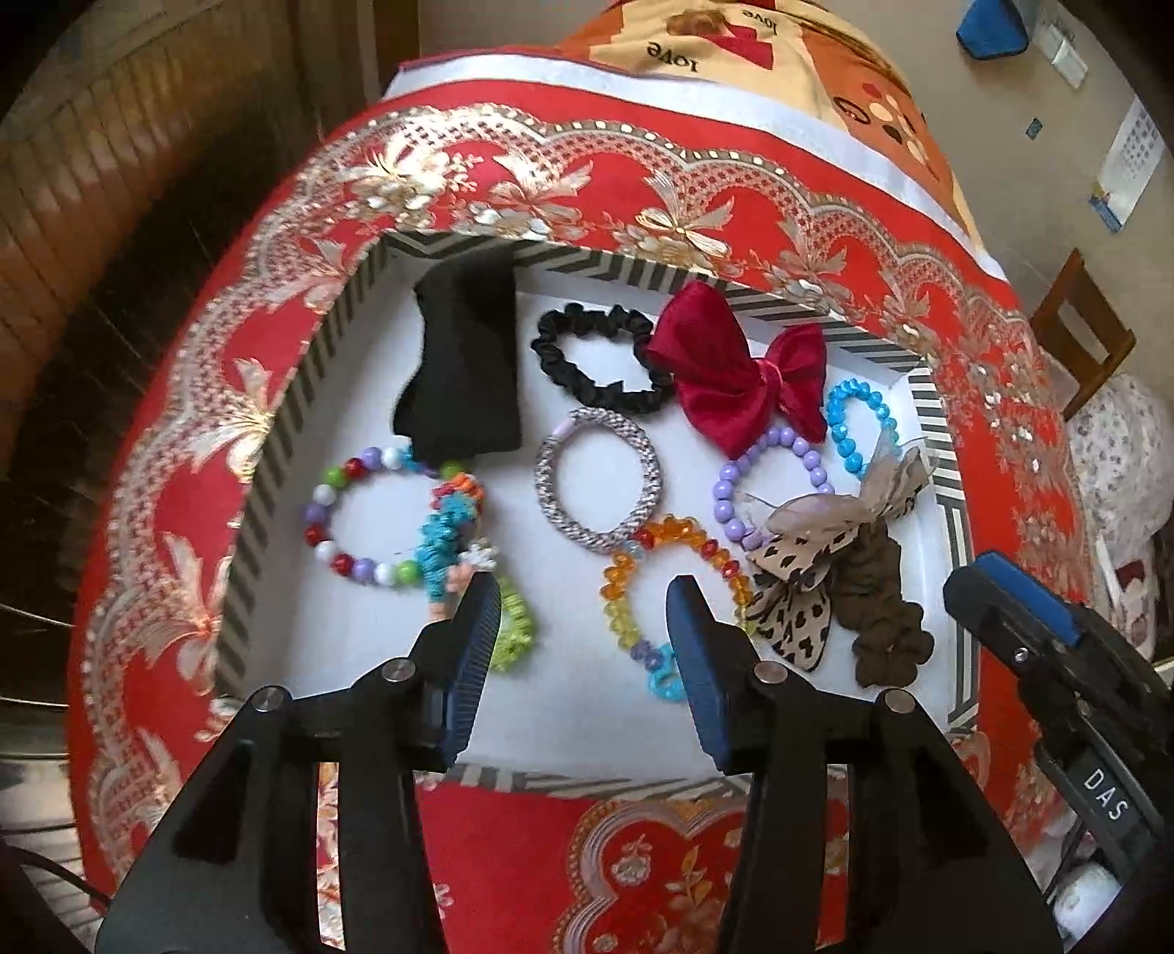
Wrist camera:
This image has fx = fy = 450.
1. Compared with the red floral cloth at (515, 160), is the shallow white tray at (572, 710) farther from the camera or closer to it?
closer
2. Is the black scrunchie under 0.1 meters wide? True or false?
true
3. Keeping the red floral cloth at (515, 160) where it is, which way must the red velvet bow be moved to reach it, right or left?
left
